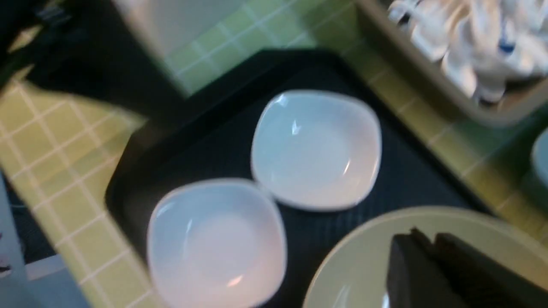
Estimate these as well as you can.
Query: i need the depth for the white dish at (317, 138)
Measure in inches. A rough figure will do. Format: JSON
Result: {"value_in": 17}
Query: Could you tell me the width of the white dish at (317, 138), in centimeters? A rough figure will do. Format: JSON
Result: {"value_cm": 13}
